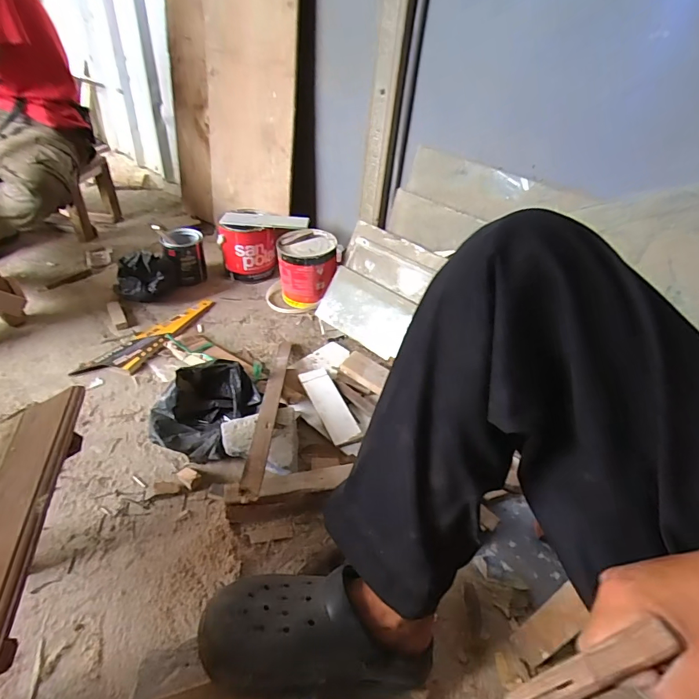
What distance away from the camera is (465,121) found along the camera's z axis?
1.084m

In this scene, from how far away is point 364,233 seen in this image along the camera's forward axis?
103.6 centimetres

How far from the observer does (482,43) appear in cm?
89.3

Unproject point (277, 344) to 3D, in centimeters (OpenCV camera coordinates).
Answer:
(-16.8, -1.2, 101.5)

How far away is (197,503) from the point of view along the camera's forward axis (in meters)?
0.699

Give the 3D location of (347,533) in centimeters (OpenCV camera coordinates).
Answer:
(-0.2, 21.4, 50.3)

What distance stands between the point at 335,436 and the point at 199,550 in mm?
289

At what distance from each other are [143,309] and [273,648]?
875mm

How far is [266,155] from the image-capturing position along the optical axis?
116.8cm

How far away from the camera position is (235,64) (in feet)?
3.535

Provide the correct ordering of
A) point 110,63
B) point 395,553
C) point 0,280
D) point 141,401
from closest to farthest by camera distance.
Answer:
1. point 395,553
2. point 141,401
3. point 0,280
4. point 110,63

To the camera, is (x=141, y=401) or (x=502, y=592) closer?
(x=502, y=592)

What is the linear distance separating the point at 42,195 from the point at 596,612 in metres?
1.269

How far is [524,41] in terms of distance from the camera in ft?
2.904

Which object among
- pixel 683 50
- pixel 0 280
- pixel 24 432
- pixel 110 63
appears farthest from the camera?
pixel 110 63

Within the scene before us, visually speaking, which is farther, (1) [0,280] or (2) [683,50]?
(1) [0,280]

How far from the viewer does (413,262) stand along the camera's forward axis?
0.982 metres

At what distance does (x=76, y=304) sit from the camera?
3.545 ft

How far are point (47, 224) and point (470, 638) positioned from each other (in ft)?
5.249

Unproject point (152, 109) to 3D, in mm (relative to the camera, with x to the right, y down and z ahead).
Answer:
(-704, -859, 1543)

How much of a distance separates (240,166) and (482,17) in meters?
0.722

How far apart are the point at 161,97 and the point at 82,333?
957mm

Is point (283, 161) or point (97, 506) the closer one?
point (97, 506)
